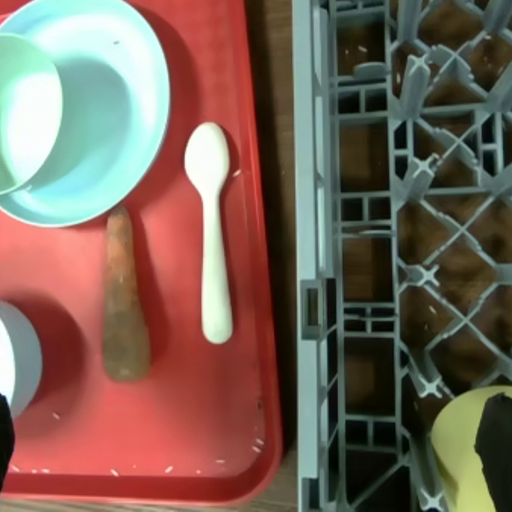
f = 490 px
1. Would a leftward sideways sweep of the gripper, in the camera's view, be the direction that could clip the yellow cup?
no
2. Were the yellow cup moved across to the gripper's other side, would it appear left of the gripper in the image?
yes
